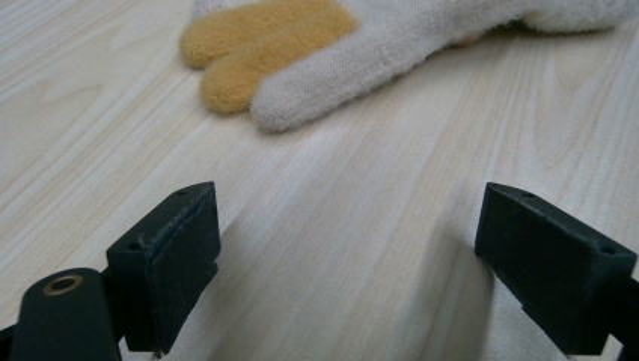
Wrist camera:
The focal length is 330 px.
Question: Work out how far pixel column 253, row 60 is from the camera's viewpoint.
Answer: 0.125 meters

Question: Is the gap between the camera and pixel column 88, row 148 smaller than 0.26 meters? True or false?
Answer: true

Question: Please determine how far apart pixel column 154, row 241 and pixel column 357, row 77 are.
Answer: 0.094 meters

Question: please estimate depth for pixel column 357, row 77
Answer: 0.125 meters

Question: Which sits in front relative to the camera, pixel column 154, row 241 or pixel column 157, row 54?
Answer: pixel column 154, row 241

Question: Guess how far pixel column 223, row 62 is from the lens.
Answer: 0.128 meters

